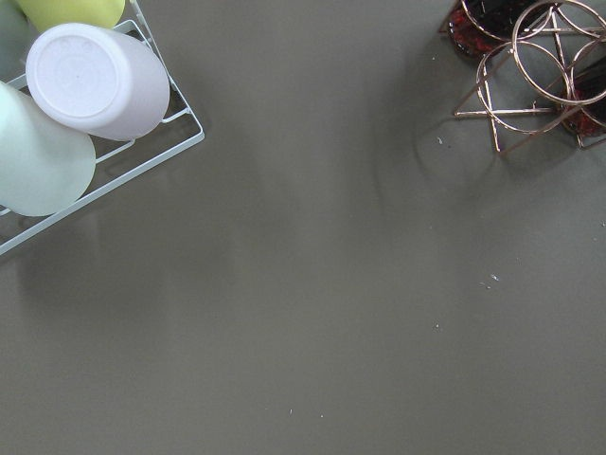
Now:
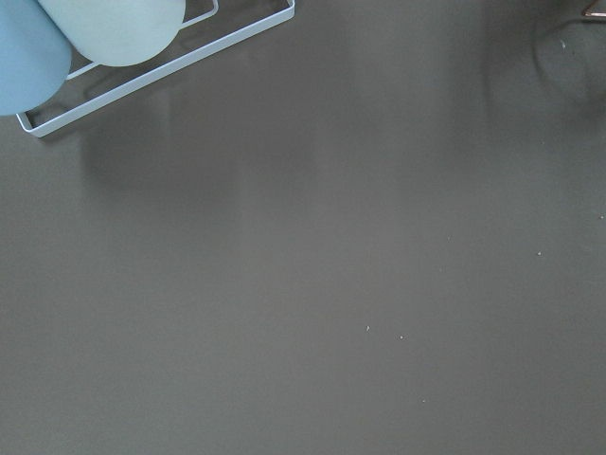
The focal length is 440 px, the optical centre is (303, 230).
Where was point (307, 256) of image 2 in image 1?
[231, 350]
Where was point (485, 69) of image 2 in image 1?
[374, 168]
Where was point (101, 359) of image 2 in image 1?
out of view
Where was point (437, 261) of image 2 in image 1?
[349, 341]
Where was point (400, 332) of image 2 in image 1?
[321, 411]
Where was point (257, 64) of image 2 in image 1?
[175, 183]
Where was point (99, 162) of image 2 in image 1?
[36, 284]
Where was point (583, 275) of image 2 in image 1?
[479, 340]
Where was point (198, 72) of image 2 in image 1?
[122, 194]
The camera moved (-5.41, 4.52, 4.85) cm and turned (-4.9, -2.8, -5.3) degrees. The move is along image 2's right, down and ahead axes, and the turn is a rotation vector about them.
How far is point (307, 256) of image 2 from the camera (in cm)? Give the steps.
Same point in image 1: (231, 350)
Lens distortion: small
Corrected for the turn = (231, 350) rotated by (4.9, 2.8, 5.3) degrees = (245, 304)
Disparity in x = 245 - 307 = -62 px
Pixels from centre = 245 - 303 = -58 px
Depth = (focal length · move right - pixels from centre · move ahead) / disparity = (440 · (-5.41) - (-58) · 4.85) / (-62) = (-2380.4 - (-281.3)) / (-62) = -2099.1 / (-62) = 33.9 cm
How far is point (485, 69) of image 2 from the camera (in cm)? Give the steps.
Same point in image 1: (374, 168)
Lens distortion: small
Corrected for the turn = (374, 168) rotated by (4.9, 2.8, 5.3) degrees = (405, 136)
Disparity in x = 405 - 485 = -80 px
Pixels from centre = 405 - 303 = 102 px
Depth = (focal length · move right - pixels from centre · move ahead) / disparity = (440 · (-5.41) - 102 · 4.85) / (-80) = (-2380.4 - 494.7) / (-80) = -2875.1 / (-80) = 35.9 cm
